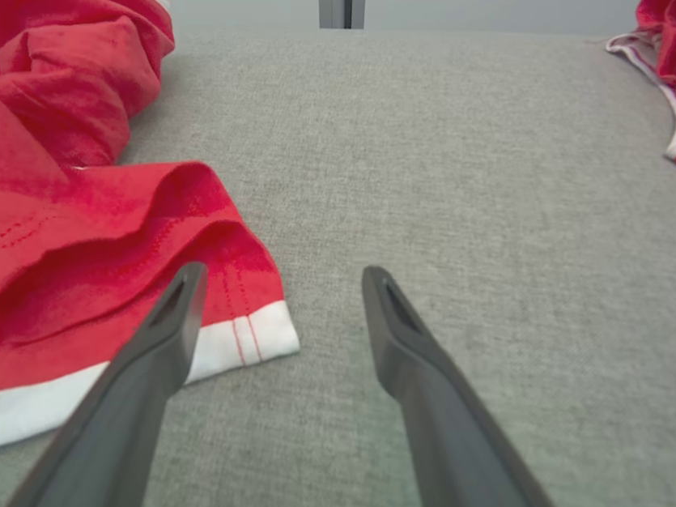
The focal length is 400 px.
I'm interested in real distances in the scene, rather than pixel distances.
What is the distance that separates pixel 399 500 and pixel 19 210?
132 millimetres

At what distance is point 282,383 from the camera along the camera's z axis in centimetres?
11.1

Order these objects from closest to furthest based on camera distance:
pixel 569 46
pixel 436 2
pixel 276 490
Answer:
pixel 276 490 < pixel 569 46 < pixel 436 2

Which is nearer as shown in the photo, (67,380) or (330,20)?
(67,380)

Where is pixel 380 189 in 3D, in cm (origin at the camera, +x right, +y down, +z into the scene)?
(1.6, -2.6, 16.2)

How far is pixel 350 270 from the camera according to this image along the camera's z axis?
0.445ft

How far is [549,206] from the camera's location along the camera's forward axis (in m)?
0.16

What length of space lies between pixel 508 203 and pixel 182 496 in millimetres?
145

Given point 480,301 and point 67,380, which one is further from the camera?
point 480,301

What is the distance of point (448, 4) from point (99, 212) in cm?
56.1

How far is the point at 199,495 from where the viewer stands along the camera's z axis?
0.09 meters

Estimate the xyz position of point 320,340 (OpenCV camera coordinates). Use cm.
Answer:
(-0.6, 2.6, 11.9)

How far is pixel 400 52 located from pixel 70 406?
26.1 centimetres

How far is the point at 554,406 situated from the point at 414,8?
570mm

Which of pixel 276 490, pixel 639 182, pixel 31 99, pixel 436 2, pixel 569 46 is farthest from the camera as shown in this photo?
pixel 436 2

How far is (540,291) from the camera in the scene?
0.13m

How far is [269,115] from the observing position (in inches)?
7.82

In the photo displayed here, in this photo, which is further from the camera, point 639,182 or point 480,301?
point 639,182

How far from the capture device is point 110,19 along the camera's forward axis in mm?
168

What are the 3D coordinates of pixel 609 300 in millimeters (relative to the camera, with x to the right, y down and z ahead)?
(84, 14, 132)

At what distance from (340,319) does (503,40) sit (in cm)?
25.6

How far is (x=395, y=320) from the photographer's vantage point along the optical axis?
0.09 meters

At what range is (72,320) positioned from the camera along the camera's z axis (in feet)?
0.36
